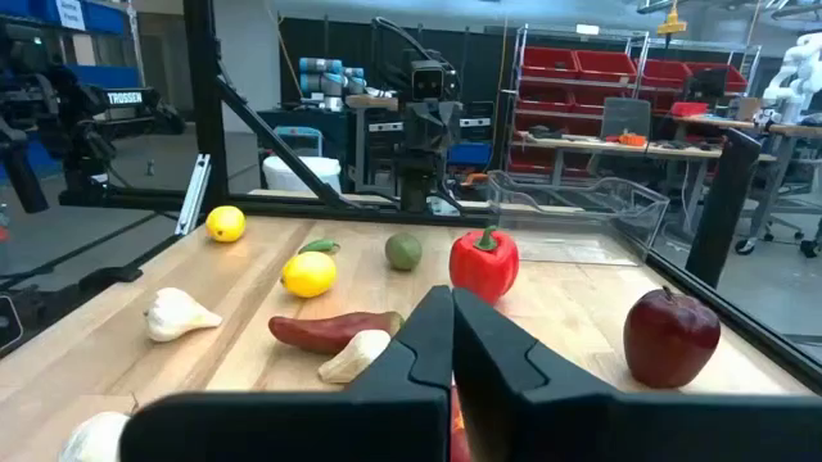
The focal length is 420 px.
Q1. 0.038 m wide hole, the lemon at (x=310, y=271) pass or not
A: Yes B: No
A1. B: No

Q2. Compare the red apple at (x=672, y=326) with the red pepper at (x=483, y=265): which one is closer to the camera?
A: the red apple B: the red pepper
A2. A: the red apple

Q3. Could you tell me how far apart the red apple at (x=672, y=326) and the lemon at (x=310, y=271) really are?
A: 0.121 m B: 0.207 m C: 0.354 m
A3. C: 0.354 m

